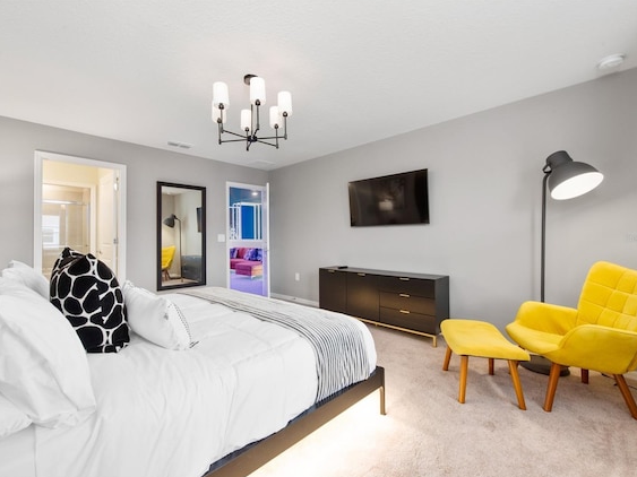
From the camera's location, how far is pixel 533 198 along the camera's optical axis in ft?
9.84

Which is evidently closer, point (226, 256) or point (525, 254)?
point (525, 254)

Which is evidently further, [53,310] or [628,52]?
[628,52]

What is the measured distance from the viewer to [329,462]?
155cm

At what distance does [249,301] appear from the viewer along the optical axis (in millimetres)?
2318

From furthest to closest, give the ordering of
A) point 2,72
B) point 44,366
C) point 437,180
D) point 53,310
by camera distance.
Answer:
point 437,180 > point 2,72 > point 53,310 > point 44,366

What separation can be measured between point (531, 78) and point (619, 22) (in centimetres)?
66

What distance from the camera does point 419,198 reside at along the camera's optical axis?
12.3 feet

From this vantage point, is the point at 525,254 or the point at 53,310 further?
the point at 525,254

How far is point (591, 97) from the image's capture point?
8.96 ft

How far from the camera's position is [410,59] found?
2308 mm

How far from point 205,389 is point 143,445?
0.24m

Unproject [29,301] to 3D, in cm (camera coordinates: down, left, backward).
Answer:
(22, 101, -101)

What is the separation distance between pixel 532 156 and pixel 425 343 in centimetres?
214

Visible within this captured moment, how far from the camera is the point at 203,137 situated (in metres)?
3.84

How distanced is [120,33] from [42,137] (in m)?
2.33

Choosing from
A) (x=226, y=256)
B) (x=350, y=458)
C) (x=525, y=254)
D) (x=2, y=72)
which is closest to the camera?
(x=350, y=458)

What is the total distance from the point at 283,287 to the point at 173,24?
14.0 ft

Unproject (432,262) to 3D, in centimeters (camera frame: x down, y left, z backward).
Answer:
(29, -135, -370)

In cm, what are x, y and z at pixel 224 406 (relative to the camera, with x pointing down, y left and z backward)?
(65, 37, -116)

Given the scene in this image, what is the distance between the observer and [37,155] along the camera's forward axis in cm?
324

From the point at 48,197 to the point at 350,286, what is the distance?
5511 millimetres

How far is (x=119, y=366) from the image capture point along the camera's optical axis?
116 cm
